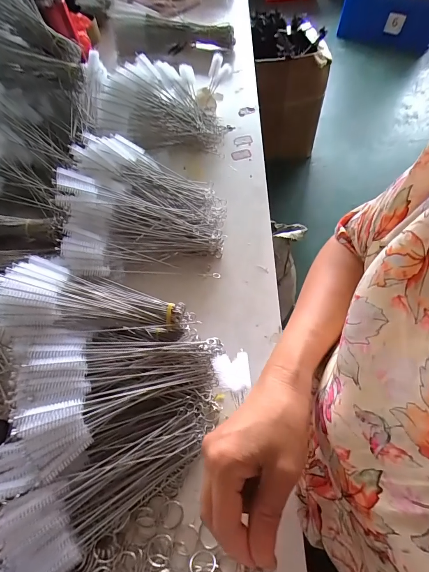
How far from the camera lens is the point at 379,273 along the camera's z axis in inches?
8.20

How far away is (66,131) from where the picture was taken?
0.569 meters

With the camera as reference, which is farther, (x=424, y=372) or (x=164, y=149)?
(x=164, y=149)

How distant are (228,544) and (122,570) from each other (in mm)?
175

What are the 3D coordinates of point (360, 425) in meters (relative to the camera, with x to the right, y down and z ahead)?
(0.095, 0.091, 0.210)

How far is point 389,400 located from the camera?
19.8cm

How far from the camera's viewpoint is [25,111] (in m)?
0.567

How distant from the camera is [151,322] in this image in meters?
0.380

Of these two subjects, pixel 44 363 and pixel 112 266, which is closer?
pixel 44 363

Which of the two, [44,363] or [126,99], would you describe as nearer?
[44,363]

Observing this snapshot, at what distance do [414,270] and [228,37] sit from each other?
2.668 feet

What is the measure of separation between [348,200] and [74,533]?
1672mm

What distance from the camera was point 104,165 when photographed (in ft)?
1.523

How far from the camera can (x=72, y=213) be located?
0.438 metres

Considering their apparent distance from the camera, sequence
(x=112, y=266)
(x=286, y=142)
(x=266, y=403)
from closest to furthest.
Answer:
(x=266, y=403) < (x=112, y=266) < (x=286, y=142)

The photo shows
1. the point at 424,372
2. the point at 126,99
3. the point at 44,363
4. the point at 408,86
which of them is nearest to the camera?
the point at 424,372

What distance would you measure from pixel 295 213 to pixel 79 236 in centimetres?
132.0

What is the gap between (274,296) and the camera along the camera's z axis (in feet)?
1.505

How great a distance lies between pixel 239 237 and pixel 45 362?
318 mm

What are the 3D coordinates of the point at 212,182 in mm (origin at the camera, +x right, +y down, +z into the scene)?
(-3, -174, 546)

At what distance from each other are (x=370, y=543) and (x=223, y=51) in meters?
0.936

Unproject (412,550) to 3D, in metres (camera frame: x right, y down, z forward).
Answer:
(0.112, 0.150, 0.183)

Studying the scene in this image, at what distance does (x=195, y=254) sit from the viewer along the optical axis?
47.8cm
